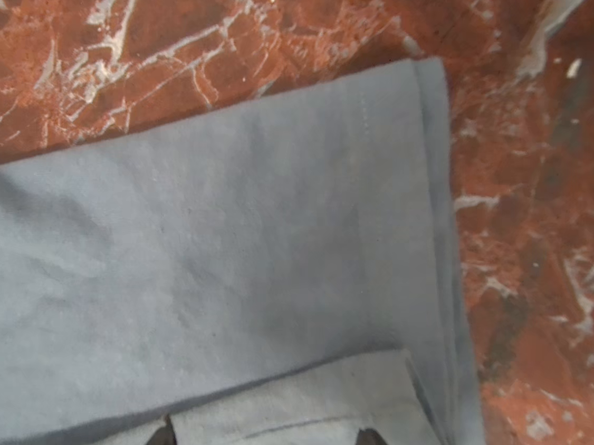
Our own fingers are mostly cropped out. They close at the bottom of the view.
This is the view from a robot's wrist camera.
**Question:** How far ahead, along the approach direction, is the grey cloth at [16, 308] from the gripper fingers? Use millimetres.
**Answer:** ~55 millimetres

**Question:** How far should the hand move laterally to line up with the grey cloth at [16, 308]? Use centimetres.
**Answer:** Left by 9.6 centimetres

